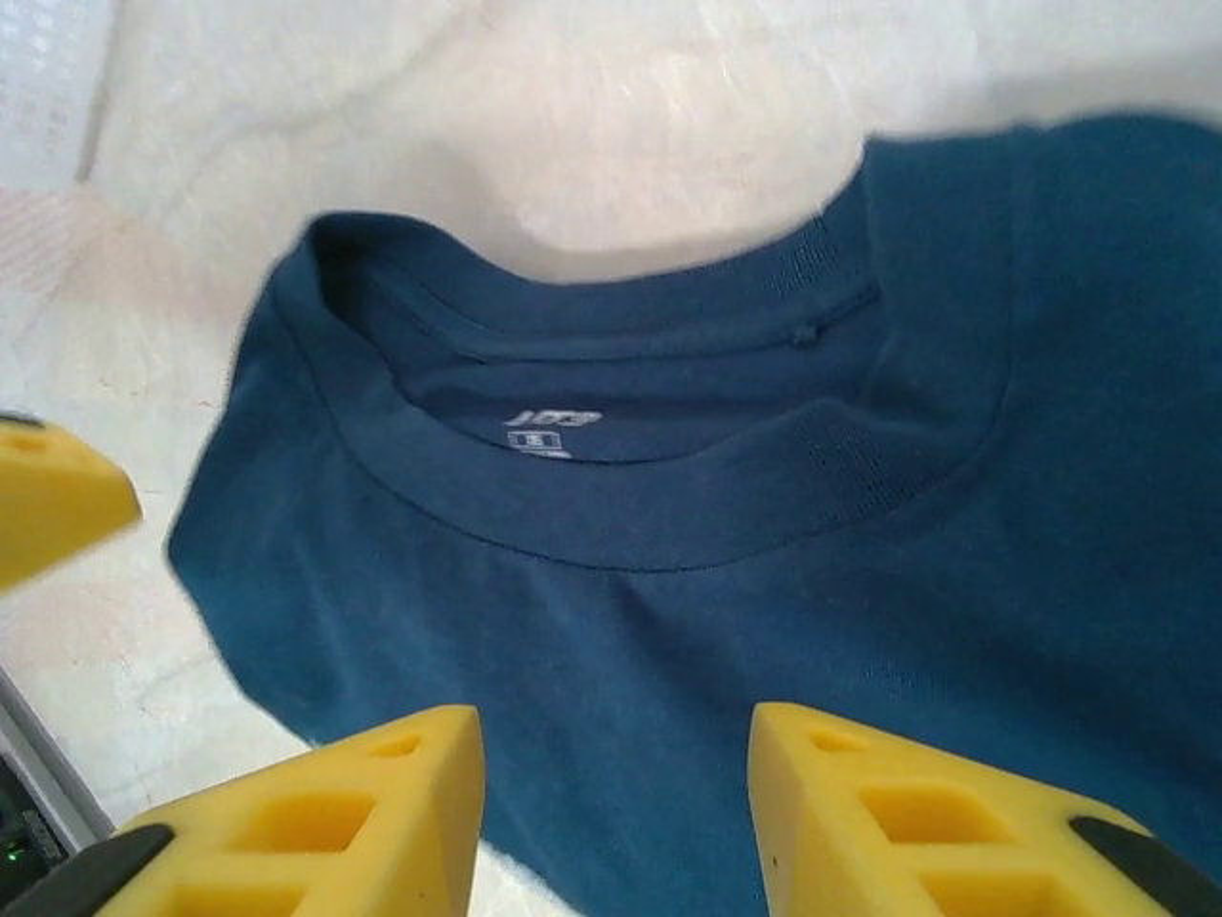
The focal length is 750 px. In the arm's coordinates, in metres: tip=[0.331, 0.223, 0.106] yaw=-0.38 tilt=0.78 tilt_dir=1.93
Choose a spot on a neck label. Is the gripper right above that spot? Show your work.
Neck label: at (543, 438)
Spot straight below the gripper: (782, 668)
Gap right in the picture: about -0.057 m
Gap up in the picture: about 0.048 m
Picture right, in the arm's axes = (cos(yaw), sin(yaw)) = (cos(-0.38), sin(-0.38)) = (0.929, -0.371)
Picture up, in the arm's axes = (-sin(yaw), cos(yaw)) = (0.371, 0.929)
Move = gap right * picture right + gap up * picture up = -0.057 * (0.929, -0.371) + 0.048 * (0.371, 0.929) = (-0.035, 0.066) m
Goal = tip + move = (0.331, 0.223) + (-0.035, 0.066) = (0.296, 0.289) m
Length of the move = sqrt((-0.035)^2 + 0.066^2) = 0.075 m
Lined up (within 0.02 m)? 0.075 >= 0.02, so no
